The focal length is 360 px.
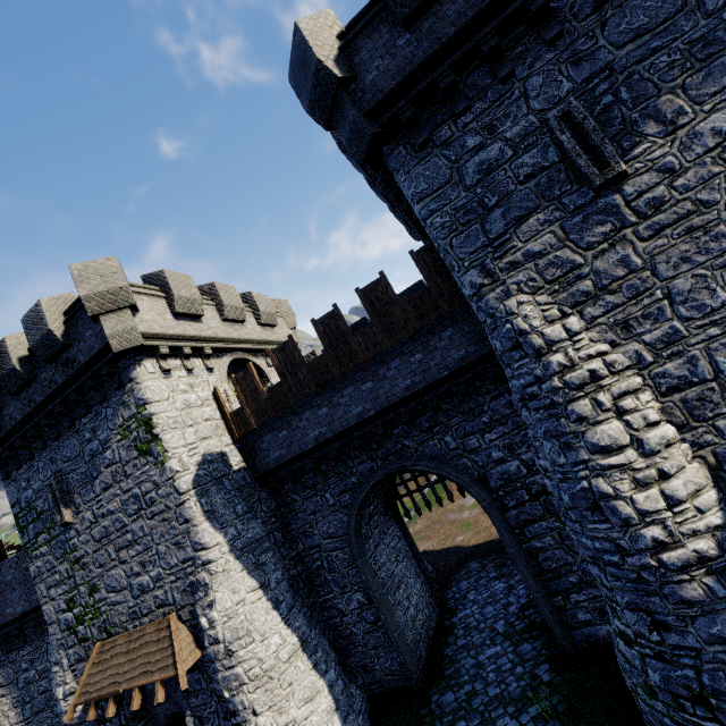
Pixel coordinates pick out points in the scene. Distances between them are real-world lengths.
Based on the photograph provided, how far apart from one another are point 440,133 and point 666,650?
430 inches

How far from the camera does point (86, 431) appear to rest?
42.8 ft

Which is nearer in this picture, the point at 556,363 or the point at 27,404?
the point at 556,363

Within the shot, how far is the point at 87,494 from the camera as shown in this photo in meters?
13.1

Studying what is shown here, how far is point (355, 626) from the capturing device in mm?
12773

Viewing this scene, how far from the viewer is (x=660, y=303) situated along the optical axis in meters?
6.69

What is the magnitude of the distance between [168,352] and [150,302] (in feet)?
6.60

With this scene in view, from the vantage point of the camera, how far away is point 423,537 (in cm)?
2486

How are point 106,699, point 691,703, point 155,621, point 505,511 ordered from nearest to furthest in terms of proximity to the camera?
point 691,703, point 505,511, point 155,621, point 106,699

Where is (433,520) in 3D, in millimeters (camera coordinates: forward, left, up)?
(27156, -5304, -11754)

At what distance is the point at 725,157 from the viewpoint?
631 cm

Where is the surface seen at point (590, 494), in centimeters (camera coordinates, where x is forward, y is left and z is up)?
(675, -423, -244)

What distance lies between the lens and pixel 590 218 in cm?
708

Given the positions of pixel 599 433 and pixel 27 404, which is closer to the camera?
pixel 599 433

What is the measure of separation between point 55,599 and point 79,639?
6.08ft

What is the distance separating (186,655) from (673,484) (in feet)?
42.8

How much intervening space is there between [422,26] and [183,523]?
47.4 feet

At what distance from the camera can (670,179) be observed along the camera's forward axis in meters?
6.60

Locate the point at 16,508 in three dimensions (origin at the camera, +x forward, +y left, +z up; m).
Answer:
(14.83, 14.16, -5.95)

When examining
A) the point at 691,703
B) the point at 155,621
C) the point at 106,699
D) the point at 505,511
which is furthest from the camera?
the point at 106,699

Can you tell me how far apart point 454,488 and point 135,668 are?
975 inches

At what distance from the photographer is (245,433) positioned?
44.5 feet

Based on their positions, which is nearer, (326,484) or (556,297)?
(556,297)
